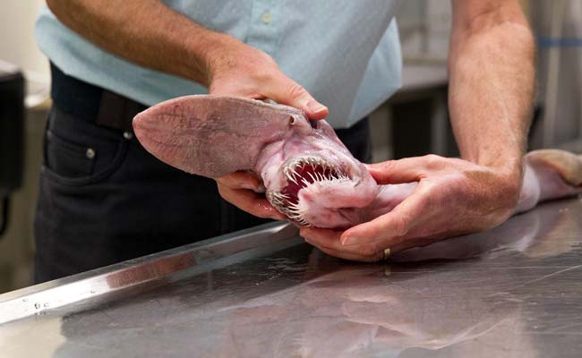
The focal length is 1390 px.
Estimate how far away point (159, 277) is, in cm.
131.8
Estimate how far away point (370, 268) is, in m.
1.340
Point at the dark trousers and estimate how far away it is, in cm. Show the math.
Position in the image: (125, 199)
Edges: (37, 207), (370, 156)
Apparent size = sqrt((370 - 37)^2 + (207 - 156)^2) = 337 px
Real size ≈ 38.9 cm
Distance = focal length * real size / apparent size = 1390 * 38.9 / 337 = 160.4 cm
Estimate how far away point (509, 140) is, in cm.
147.5
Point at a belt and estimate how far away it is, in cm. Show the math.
Position in the image: (92, 102)
Edges: (51, 84), (132, 119)
Apparent size = sqrt((132 - 51)^2 + (119 - 84)^2) = 88 px
Real size ≈ 10.0 cm
Distance = focal length * real size / apparent size = 1390 * 10.0 / 88 = 158.0 cm
